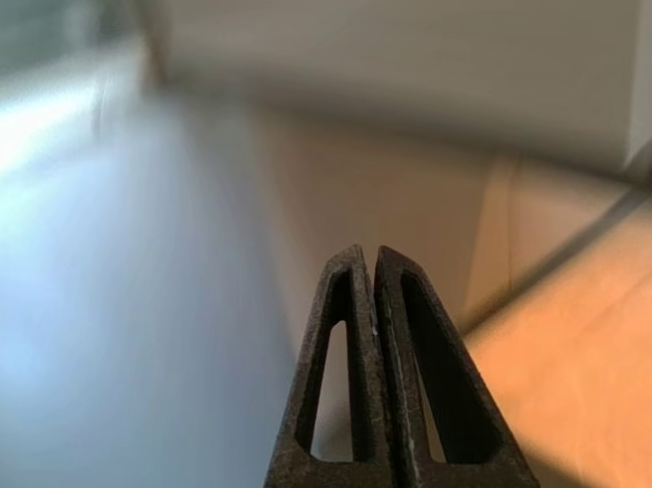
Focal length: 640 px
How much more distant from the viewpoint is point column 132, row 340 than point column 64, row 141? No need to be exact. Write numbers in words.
Four inches.
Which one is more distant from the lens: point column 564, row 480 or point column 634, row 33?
Point column 564, row 480.
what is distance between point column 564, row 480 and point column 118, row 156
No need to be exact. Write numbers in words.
Thirty-seven inches.
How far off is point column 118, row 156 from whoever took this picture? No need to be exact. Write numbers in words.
Twenty-seven inches.
